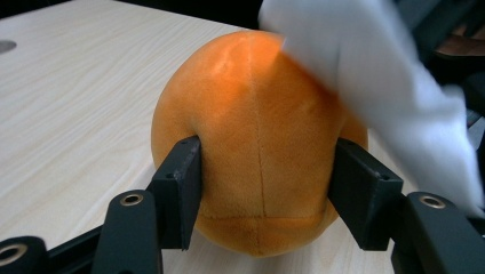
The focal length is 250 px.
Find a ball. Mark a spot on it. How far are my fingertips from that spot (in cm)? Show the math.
Where the fingertips would meet: at (263, 153), depth ≈ 11.4 cm
Ball: at (257, 142), depth ≈ 8.5 cm
Ahead = object depth − fingertip depth = 8.5 − 11.4 = -2.9 cm
Right of the fingertips ≈ -0.4 cm
Down from the fingertips ≈ -0.6 cm
Distance = √(ahead² + right² + down²) = √((-2.9)² + (-0.4)² + (-0.6)²) = 3.0 cm
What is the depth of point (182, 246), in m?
0.072
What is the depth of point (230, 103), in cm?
8.6
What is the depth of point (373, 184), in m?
0.071
